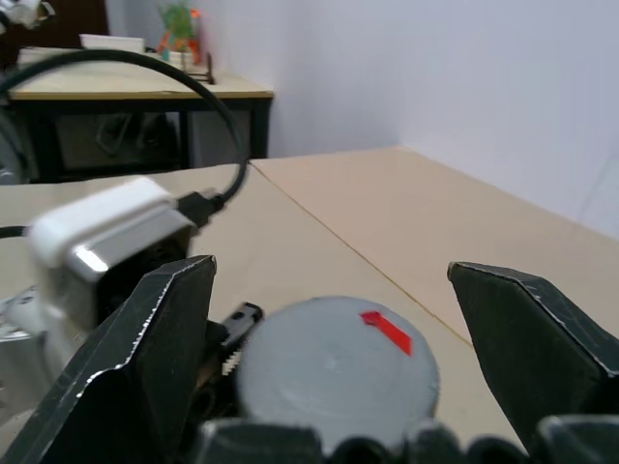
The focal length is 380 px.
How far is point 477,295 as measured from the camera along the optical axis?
90 mm

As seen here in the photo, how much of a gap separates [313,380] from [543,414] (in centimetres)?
4.6

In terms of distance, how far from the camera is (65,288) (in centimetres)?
12.2

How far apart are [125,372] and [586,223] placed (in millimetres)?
679

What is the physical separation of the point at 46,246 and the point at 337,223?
1.341ft

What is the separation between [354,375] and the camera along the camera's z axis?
0.09 metres

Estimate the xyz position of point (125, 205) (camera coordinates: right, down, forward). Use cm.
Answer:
(-6.1, -0.8, 12.9)

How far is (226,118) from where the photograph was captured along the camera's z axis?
0.708ft

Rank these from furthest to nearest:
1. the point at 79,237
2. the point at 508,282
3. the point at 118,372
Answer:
the point at 79,237 > the point at 508,282 > the point at 118,372

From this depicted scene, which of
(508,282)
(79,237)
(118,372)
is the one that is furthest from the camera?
(79,237)

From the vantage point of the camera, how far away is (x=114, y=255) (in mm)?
119

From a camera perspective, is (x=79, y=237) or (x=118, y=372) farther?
(x=79, y=237)

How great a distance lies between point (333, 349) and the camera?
0.10 metres

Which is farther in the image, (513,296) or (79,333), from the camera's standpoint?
(79,333)

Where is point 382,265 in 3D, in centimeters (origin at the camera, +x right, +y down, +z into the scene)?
(8.7, 3.9, 42.6)

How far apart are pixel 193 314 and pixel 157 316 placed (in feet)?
0.07

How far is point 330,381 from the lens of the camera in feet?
0.29

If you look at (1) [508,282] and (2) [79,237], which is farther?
(2) [79,237]

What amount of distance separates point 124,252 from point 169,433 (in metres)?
0.07

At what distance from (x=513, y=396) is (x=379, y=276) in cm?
33.7

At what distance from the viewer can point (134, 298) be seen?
69mm

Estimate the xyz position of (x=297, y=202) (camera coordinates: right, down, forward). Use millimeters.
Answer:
(-10, -40, 550)

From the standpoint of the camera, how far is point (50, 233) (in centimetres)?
11.3
